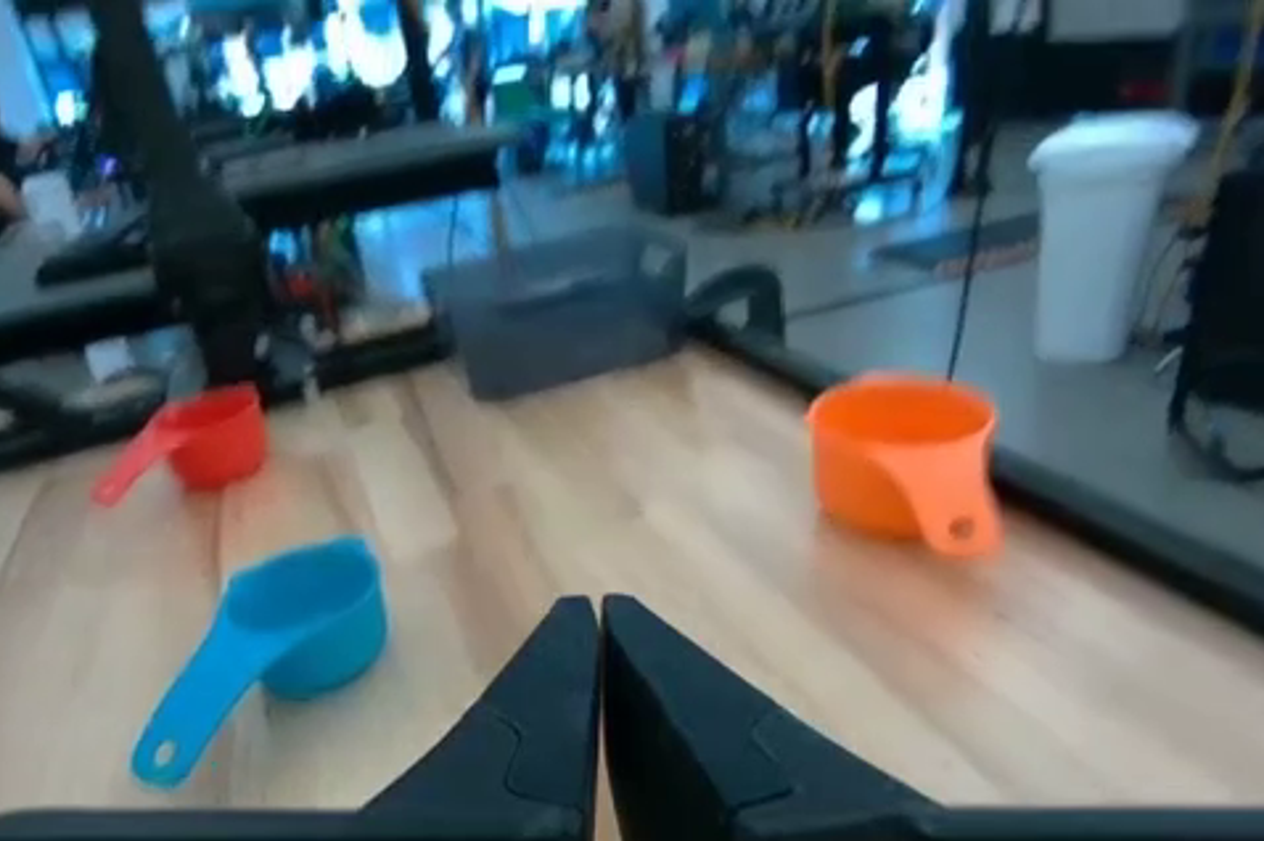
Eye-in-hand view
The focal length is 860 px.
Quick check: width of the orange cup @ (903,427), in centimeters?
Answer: The real width of the orange cup @ (903,427) is roughly 7.8 cm.
